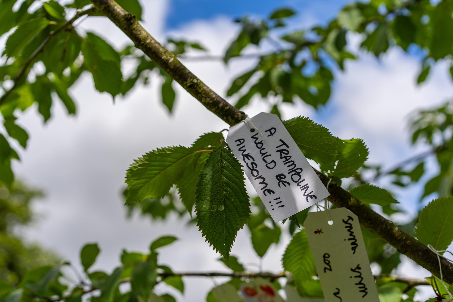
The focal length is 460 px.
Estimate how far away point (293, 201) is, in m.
0.396
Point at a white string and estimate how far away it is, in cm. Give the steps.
Position in the image: (326, 204)
Endpoints: (327, 220), (329, 178)
Size in the image = √((329 − 327)² + (220 − 178)²) = 42 px
Physical size ≈ 4.0 cm
Depth = focal length × physical size / size in the image = 460 × 4.0 / 42 = 43.8 cm
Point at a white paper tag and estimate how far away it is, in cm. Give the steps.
Position in the image: (275, 166)
Endpoints: (243, 122), (305, 208)
Size in the image = √((305 − 243)² + (208 − 122)²) = 106 px
Physical size ≈ 9.5 cm
Depth = focal length × physical size / size in the image = 460 × 9.5 / 106 = 41.2 cm
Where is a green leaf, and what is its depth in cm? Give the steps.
Position in the image: (221, 200)
Endpoints: (221, 147), (226, 261)
Size in the image = √((226 − 221)² + (261 − 147)²) = 114 px
Physical size ≈ 9.8 cm
Depth = focal length × physical size / size in the image = 460 × 9.8 / 114 = 39.5 cm
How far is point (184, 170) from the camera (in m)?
0.454
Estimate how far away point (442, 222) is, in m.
0.434
